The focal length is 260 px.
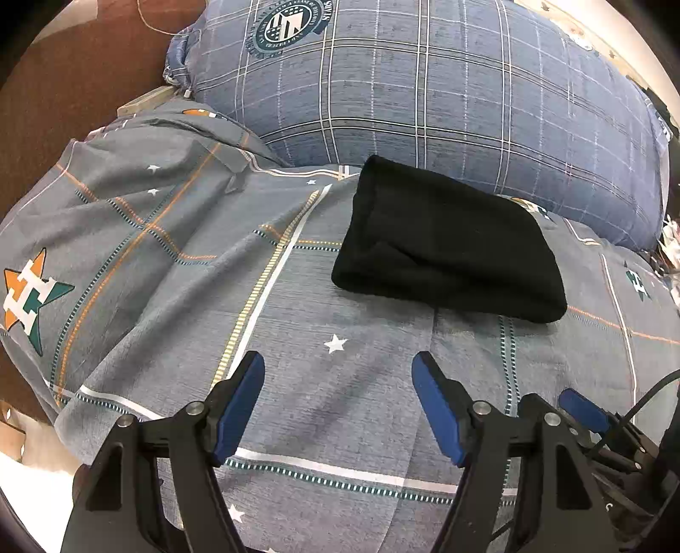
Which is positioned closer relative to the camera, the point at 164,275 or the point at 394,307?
the point at 394,307

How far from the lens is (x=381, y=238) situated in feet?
0.60

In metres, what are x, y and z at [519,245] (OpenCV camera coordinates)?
(0.158, -0.035, 0.186)

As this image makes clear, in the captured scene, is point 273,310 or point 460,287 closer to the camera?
point 460,287

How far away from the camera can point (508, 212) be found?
214mm

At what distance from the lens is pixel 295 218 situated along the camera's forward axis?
0.29 m

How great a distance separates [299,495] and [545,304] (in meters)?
0.24

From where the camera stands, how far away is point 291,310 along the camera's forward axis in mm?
221

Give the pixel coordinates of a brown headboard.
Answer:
[85, 77]

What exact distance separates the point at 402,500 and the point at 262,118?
0.54m

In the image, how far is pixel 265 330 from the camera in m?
0.21

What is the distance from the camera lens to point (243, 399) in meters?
0.08

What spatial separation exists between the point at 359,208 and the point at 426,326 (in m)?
0.11

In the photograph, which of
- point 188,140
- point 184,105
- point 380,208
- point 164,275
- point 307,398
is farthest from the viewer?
point 184,105

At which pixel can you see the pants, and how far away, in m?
(446,243), 0.184 m

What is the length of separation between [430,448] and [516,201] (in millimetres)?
435

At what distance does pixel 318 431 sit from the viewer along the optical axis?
0.521 ft

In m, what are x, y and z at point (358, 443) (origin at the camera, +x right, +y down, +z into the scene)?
(0.014, 0.106, 0.153)

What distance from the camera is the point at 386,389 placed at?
17.6 cm
